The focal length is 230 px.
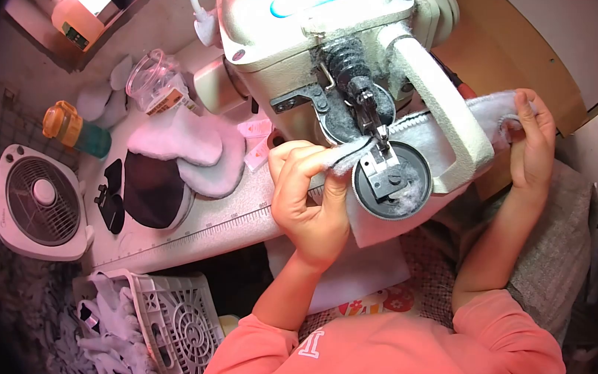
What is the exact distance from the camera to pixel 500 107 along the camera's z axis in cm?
13.7

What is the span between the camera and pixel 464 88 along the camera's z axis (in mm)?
256

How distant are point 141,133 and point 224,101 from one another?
8.65 inches

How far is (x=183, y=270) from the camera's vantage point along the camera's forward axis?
53.7 centimetres

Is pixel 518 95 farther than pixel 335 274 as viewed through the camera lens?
No

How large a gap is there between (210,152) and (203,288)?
1.425 feet

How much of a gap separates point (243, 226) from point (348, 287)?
22.9 cm

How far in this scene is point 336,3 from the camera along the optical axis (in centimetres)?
10.6

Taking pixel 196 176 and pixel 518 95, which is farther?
pixel 196 176

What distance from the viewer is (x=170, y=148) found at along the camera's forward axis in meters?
0.306

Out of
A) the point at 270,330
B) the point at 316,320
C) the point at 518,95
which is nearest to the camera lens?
the point at 518,95

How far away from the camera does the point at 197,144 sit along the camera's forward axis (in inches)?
12.71

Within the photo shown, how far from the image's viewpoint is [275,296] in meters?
0.268

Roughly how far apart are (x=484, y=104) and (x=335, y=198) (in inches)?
6.19

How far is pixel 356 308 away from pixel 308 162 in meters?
0.324

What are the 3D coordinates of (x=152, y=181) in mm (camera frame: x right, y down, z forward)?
(-237, -4, 313)

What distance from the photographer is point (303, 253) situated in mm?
204

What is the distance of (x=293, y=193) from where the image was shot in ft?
0.572

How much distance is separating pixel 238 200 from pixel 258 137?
0.337ft

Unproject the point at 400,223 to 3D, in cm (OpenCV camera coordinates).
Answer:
(9.7, 3.7, 20.4)

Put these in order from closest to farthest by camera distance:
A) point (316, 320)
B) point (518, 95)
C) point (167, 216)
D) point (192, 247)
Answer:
point (518, 95) → point (167, 216) → point (192, 247) → point (316, 320)

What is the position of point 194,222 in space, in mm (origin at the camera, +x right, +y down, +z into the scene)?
(-175, 62, 350)

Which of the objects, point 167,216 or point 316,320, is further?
point 316,320
